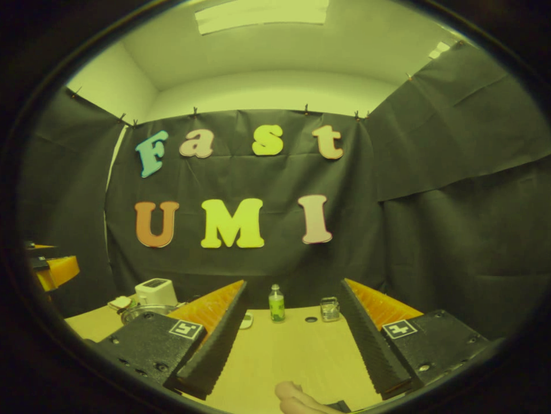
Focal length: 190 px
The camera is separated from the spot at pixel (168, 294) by 72.5cm.
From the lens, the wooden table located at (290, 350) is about 43.1cm away.
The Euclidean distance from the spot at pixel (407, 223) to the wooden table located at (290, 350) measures 84.5cm.
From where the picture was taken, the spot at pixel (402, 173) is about 81.2cm away.
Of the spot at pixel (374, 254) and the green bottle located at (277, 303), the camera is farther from the spot at pixel (374, 254).
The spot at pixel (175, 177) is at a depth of 104.0cm.
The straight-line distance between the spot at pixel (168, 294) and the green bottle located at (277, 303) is 55.5cm.
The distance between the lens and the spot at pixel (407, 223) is 77.1cm.
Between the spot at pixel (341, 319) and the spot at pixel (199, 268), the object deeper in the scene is the spot at pixel (199, 268).
